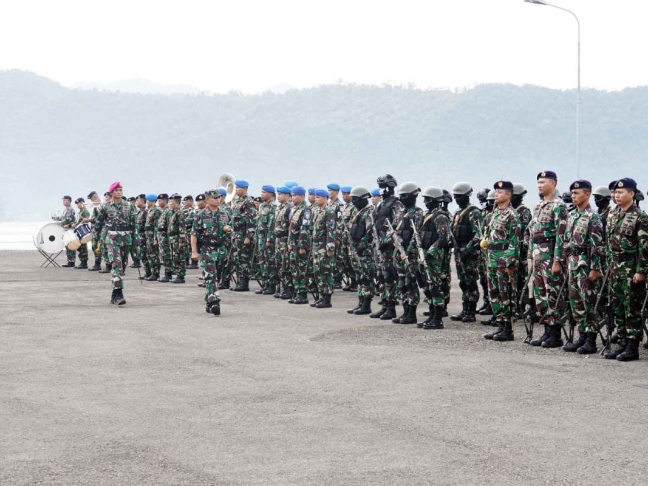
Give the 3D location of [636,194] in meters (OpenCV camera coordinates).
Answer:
(4.18, -0.65, 12.41)

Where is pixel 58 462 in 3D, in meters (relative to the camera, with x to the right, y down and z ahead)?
(-1.82, 1.51, 6.40)

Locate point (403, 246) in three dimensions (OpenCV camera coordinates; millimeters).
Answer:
(1210, 51, 14130)

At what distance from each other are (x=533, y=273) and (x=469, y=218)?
9.54 feet

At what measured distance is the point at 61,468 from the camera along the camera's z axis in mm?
6251

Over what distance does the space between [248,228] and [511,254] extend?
951cm

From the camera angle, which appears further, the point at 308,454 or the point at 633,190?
the point at 633,190

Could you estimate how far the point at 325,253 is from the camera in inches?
655

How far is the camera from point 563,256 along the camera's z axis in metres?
11.3

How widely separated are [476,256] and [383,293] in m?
1.62

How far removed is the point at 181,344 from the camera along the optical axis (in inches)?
472

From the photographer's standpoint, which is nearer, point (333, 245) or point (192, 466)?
point (192, 466)

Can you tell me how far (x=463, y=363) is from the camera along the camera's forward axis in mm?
10423

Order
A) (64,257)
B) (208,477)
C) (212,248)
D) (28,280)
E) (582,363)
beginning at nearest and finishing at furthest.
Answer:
(208,477), (582,363), (212,248), (28,280), (64,257)

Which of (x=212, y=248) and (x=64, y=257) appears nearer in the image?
(x=212, y=248)

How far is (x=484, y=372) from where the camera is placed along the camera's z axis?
9.87 metres

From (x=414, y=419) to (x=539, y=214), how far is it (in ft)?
15.9

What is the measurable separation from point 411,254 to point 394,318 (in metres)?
1.29

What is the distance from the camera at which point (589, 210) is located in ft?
36.2

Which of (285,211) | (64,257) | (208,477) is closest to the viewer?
(208,477)

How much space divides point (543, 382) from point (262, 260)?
11.3 metres

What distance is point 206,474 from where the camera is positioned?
20.0 ft

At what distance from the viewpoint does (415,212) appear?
1422cm
